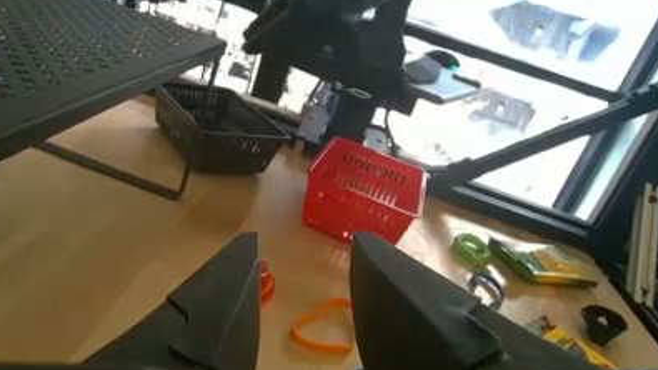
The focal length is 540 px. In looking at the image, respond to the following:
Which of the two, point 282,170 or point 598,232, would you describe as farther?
point 598,232

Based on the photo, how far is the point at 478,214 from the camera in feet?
2.502

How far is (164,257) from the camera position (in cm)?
41.2

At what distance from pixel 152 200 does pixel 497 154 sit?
47.4 centimetres

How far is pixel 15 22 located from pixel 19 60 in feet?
0.247

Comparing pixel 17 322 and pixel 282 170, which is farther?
pixel 282 170

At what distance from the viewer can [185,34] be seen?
0.412 meters

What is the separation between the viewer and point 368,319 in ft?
0.307

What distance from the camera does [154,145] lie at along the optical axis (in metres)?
0.587

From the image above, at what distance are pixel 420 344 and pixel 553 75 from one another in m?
3.012

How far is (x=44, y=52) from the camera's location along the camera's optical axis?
10.21 inches

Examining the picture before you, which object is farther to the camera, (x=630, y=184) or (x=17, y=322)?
(x=630, y=184)

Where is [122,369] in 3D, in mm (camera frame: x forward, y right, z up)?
(35, -14, -12)

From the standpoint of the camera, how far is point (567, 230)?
0.766 m

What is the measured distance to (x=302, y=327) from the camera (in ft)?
1.303

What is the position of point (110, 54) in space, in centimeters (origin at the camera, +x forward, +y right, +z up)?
(29.5, -12.6, 7.5)

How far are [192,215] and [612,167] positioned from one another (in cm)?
57.9
